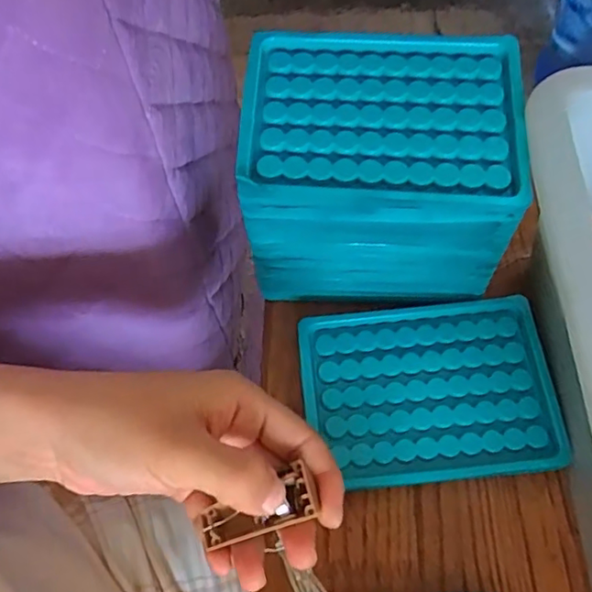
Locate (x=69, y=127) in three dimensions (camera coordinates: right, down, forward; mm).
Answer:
(-91, -67, 238)

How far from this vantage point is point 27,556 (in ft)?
0.987

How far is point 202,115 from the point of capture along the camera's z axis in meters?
0.337

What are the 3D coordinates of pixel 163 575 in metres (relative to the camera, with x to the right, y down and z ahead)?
(-0.074, 0.156, 0.333)

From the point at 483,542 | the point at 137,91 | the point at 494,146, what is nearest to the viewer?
the point at 137,91

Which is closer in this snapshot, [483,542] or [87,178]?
[87,178]

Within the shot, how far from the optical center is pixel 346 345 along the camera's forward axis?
1.105ft

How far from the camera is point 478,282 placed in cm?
33.0

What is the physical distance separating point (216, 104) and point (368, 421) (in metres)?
0.212

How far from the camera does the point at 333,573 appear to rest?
301mm

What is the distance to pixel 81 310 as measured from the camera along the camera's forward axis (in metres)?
0.342

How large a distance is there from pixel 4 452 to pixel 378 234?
7.48 inches

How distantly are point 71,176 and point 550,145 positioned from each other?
209 millimetres

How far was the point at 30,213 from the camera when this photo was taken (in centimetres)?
27.6

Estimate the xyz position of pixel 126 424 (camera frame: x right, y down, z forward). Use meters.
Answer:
(-0.062, 0.047, 0.218)

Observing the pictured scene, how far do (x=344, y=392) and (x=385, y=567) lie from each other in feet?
0.297

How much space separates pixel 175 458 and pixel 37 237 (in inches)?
5.63

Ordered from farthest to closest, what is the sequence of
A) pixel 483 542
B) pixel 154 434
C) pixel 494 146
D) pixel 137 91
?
1. pixel 483 542
2. pixel 494 146
3. pixel 137 91
4. pixel 154 434

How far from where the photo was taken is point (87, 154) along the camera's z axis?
0.251m

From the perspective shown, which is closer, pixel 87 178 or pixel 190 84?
pixel 87 178

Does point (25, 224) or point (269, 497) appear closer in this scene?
point (269, 497)

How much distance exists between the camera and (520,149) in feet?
0.872

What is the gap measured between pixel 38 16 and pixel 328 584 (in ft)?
0.918
